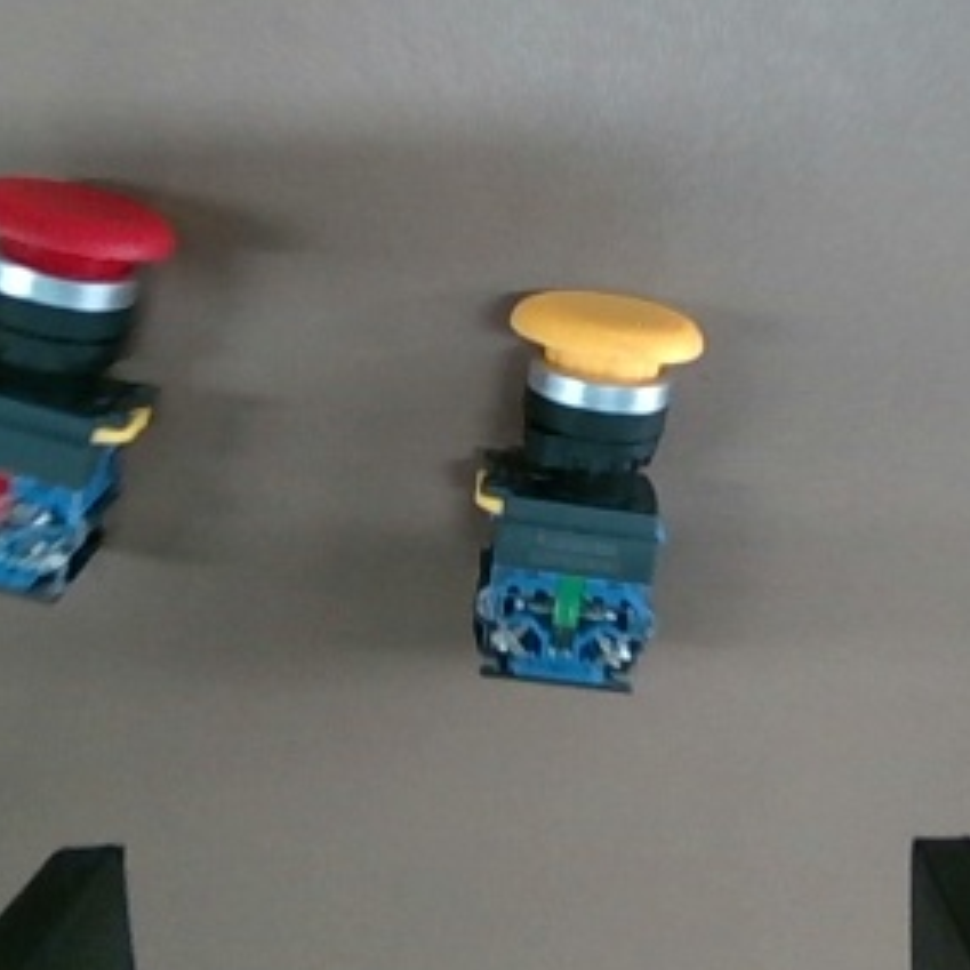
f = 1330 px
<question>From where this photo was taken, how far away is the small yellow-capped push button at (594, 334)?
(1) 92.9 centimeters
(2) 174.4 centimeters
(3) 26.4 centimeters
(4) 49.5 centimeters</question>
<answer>(3) 26.4 centimeters</answer>
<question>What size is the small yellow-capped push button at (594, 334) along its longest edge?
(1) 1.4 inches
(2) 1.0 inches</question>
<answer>(1) 1.4 inches</answer>
